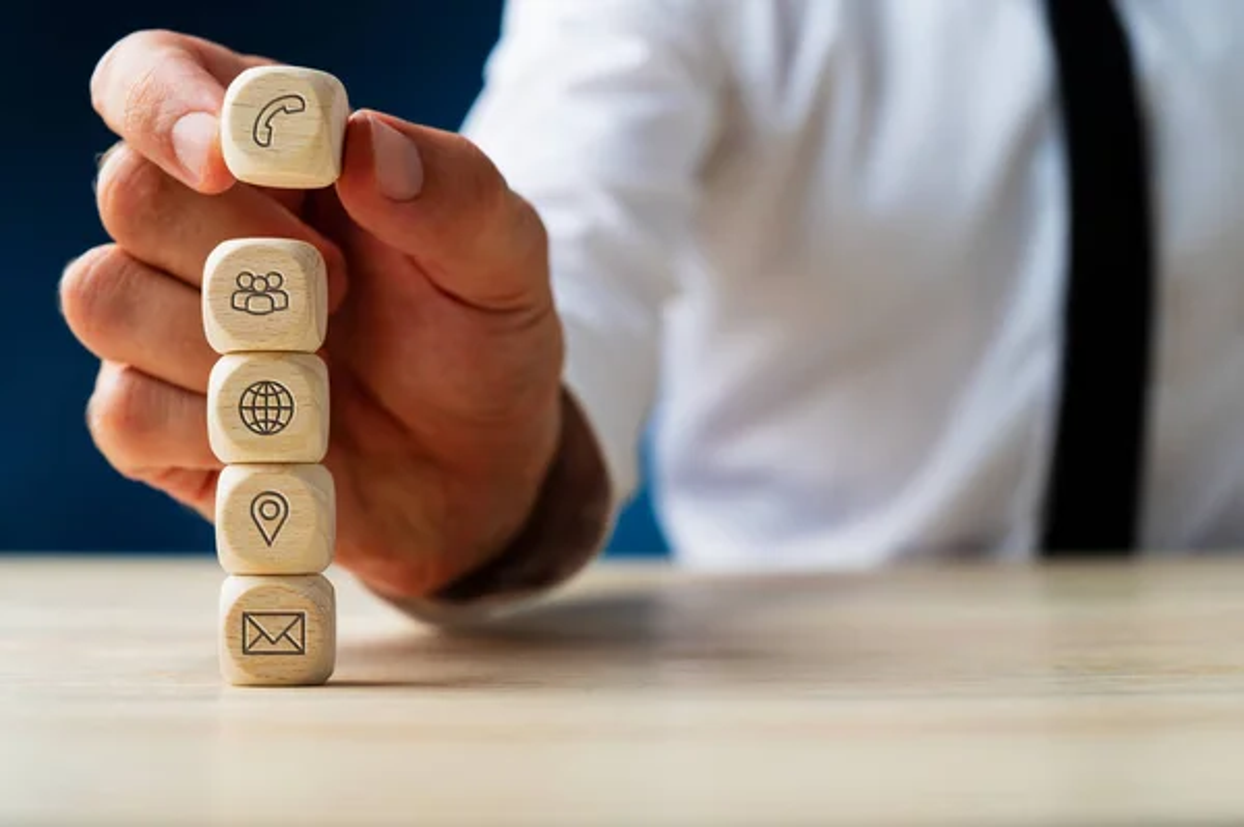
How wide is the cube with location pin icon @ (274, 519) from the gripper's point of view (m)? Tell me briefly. My estimate is 0.020 metres.
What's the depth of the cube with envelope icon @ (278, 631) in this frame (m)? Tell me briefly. Close to 0.391 metres.
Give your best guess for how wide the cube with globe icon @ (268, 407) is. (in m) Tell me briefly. 0.020 metres wide.
